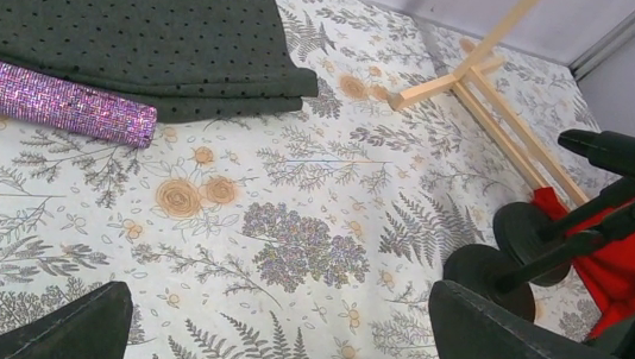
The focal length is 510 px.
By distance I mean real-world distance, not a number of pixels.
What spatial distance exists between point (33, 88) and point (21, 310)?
17.2cm

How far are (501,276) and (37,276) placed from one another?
17.18 inches

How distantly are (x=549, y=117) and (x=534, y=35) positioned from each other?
0.18 meters

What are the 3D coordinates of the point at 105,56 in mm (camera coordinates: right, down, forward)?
(-192, -111, 461)

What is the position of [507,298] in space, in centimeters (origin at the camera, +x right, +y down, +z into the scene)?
(19.7, 12.5, 53.4)

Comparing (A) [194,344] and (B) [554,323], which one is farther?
(B) [554,323]

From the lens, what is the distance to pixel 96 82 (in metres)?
0.44

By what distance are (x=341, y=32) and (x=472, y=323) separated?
0.62 metres

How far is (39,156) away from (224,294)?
0.607ft

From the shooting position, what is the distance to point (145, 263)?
393 mm

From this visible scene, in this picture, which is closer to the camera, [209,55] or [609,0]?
[209,55]

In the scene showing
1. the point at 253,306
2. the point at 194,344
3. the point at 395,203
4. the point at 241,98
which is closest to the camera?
the point at 194,344

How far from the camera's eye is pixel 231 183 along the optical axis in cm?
47.5

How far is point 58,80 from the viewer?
40.9 centimetres

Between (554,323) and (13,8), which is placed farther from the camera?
(554,323)

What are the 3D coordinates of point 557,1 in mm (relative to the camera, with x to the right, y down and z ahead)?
(390, -288, 877)

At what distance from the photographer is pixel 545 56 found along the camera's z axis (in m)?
0.99

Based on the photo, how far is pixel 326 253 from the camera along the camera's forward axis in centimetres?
48.1

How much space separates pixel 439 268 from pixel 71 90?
38.8cm

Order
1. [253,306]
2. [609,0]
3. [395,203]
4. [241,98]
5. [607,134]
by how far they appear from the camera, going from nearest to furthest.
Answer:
[253,306] → [607,134] → [241,98] → [395,203] → [609,0]

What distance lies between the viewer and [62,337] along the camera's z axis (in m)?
0.10

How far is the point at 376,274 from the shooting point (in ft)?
1.63

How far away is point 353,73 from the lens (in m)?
0.66
